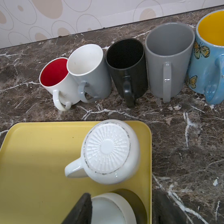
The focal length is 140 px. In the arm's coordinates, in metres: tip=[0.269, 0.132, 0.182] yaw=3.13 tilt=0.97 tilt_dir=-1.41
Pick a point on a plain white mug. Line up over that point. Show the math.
Plain white mug: pixel (112, 219)
Going straight down, the gripper lands at: (146, 198)
Gap right in the picture ≈ -0.028 m
Gap up in the picture ≈ -0.019 m
Picture right, in the arm's axes = (cos(yaw), sin(yaw)) = (cos(3.13), sin(3.13)) = (-1.000, 0.012)
Picture up, in the arm's axes = (-sin(yaw), cos(yaw)) = (-0.012, -1.000)
Move = gap right × picture right + gap up × picture up = -0.028 × (-1.000, 0.012) + (-0.019) × (-0.012, -1.000) = (0.028, 0.019) m
Goal = tip + move = (0.269, 0.132) + (0.028, 0.019) = (0.297, 0.151) m
Length of the move = √(0.028² + 0.019²) = 0.034 m
Lined up before the move (within 0.02 m)? 0.034 ≥ 0.02, so no
